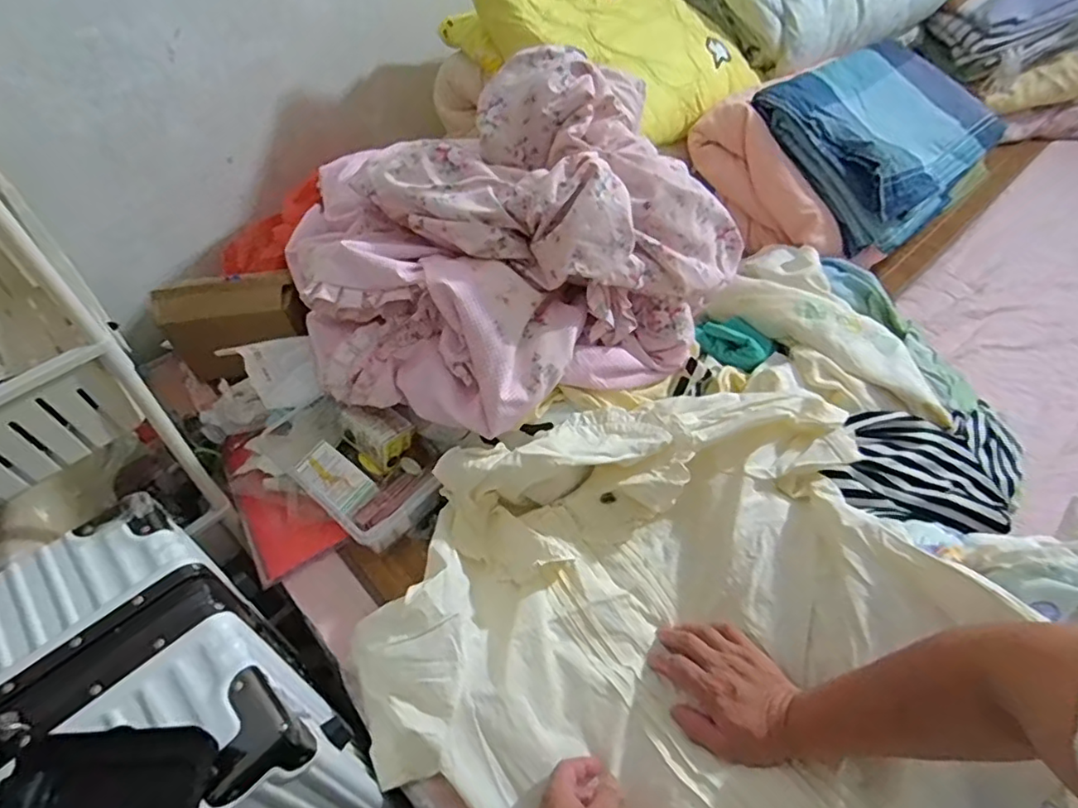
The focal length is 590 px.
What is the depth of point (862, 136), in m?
0.841
